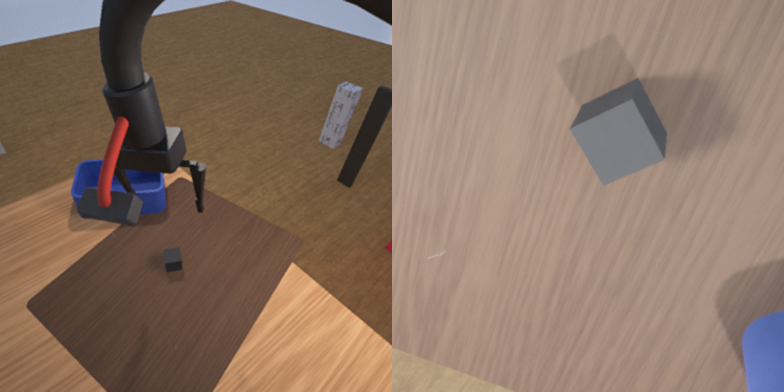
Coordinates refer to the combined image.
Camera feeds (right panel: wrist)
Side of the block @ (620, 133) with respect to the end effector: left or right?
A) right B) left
A)
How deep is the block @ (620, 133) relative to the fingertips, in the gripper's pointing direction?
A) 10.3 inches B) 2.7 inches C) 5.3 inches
C)
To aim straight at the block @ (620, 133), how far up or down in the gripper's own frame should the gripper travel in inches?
0.4 inches up.
